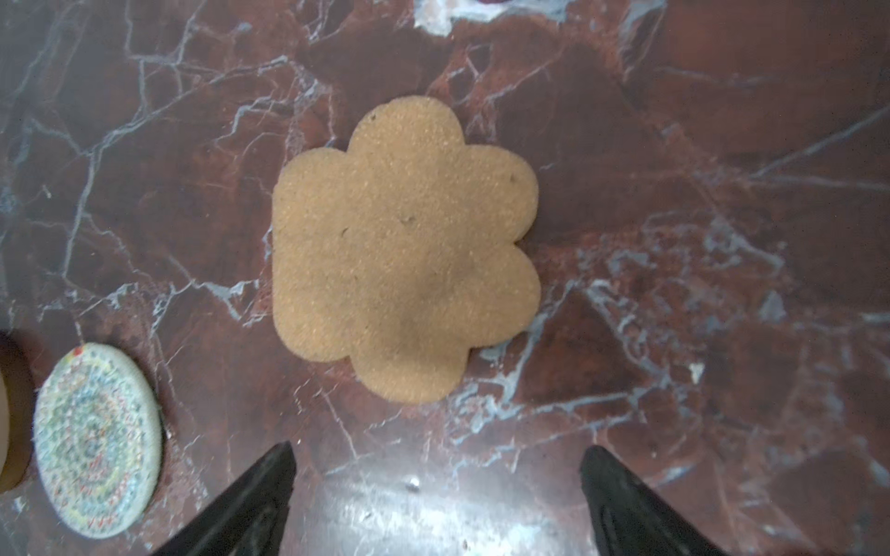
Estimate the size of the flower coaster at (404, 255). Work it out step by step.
Physical size ≈ 11.9 cm
Opposite edges: (404, 98), (408, 402)
Size in the image = √((408 - 404)² + (402 - 98)²) = 304 px
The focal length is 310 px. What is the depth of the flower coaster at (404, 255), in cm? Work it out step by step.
Distance from the camera = focal length × physical size / size in the image = 310 × 11.9 / 304 = 12.1 cm
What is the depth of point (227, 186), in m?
0.167
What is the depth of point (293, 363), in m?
0.153
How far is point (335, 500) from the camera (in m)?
0.145
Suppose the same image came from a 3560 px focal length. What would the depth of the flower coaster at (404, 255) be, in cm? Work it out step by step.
Distance from the camera = focal length × physical size / size in the image = 3560 × 11.9 / 304 = 139.4 cm
